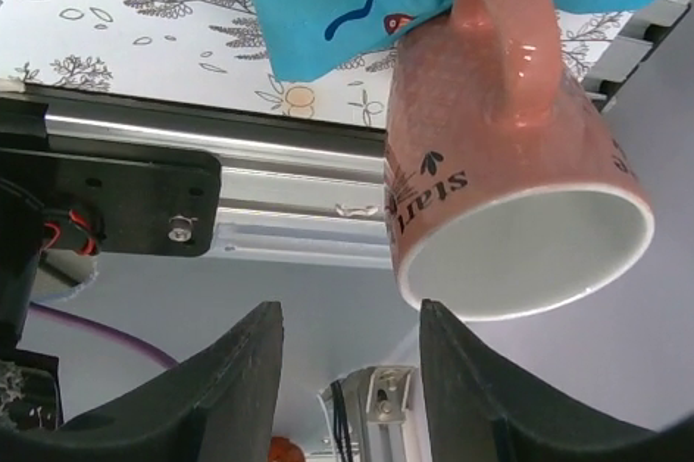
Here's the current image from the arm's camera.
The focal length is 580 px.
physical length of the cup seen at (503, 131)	94 millimetres
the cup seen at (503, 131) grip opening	60 millimetres
